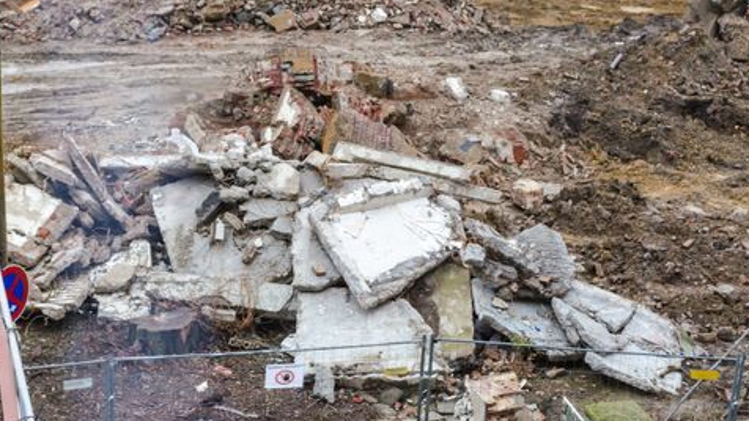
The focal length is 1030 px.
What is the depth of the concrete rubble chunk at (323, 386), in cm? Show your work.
Edge pixels: (326, 365), (326, 402)
True span ~ 37.0 cm
Span in the image = 402 - 365 = 37 px
Depth = focal length * true span / span in the image = 1030 * 37.0 / 37 = 1030.0 cm
